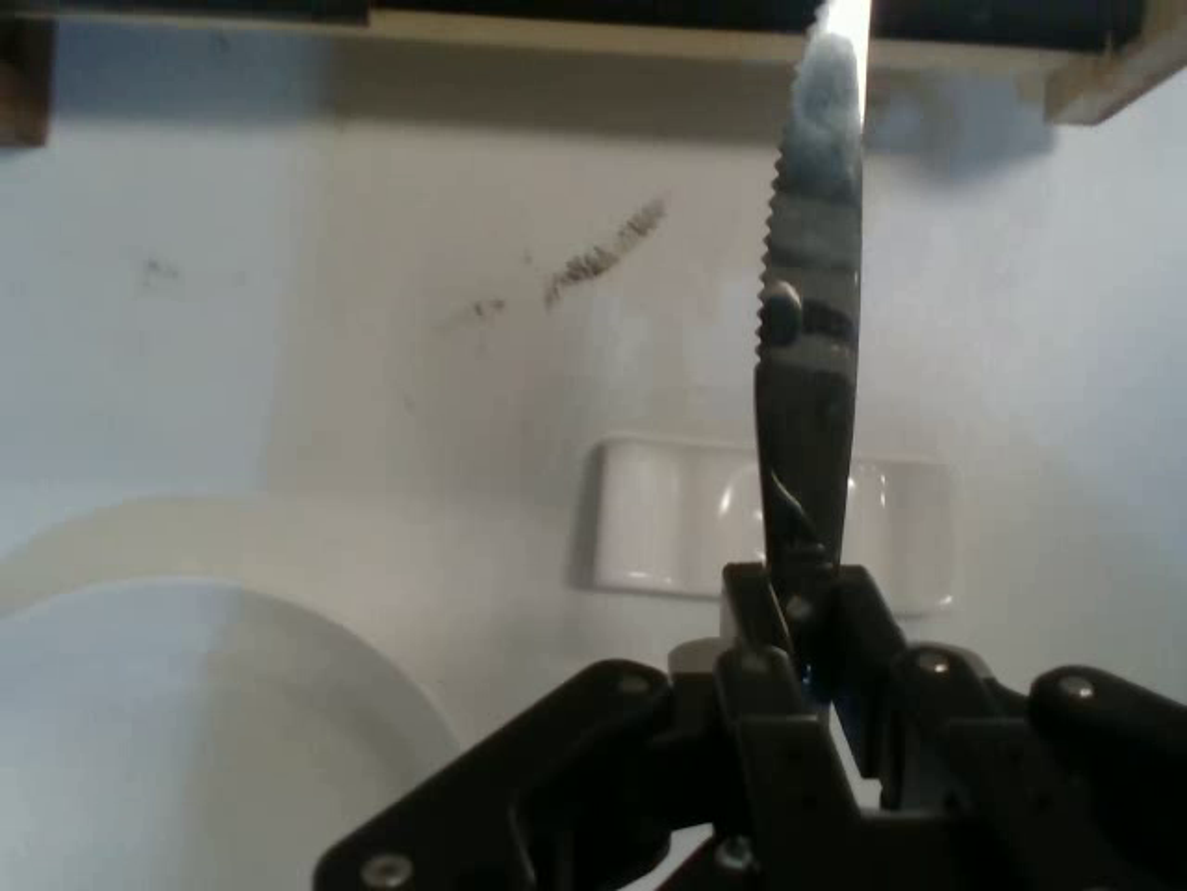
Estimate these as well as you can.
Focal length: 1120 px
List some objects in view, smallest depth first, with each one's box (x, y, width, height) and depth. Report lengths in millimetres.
- white plate: [594, 436, 363, 180]; 304 mm
- white plate: [0, 579, 456, 312]; 307 mm

